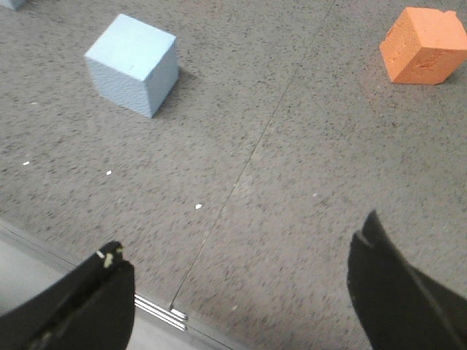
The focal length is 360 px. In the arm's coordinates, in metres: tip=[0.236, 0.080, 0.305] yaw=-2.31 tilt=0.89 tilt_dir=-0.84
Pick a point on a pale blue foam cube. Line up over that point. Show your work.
Pale blue foam cube: at (132, 60)
Where the gripper would land: (213, 331)
Error right in the image ≈ -0.077 m
Error up in the image ≈ 0.211 m
Image right, in the arm's axes = (cos(yaw), sin(yaw)) = (cos(-2.31), sin(-2.31)) = (-0.674, -0.739)
Image up, in the arm's axes = (-sin(yaw), cos(yaw)) = (0.739, -0.674)
Move = error right * image right + error up * image up = -0.077 * (-0.674, -0.739) + 0.211 * (0.739, -0.674) = (0.208, -0.085) m
New position = tip + move = (0.236, 0.080) + (0.208, -0.085) = (0.444, -0.005) m
Distance to move = sqrt(0.208^2 + (-0.085)^2) = 0.225 m
Lined up before moving (within 0.02 m)? 0.225 >= 0.02, so no
